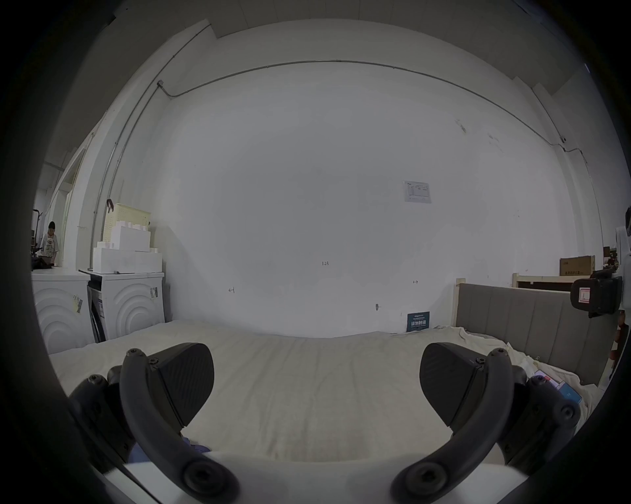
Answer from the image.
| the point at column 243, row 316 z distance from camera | 1161 millimetres. |
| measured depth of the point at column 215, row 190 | 1247 millimetres. |
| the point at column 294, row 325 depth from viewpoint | 1135 millimetres. |
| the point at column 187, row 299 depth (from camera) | 1198 millimetres. |
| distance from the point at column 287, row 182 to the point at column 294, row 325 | 957 millimetres. |
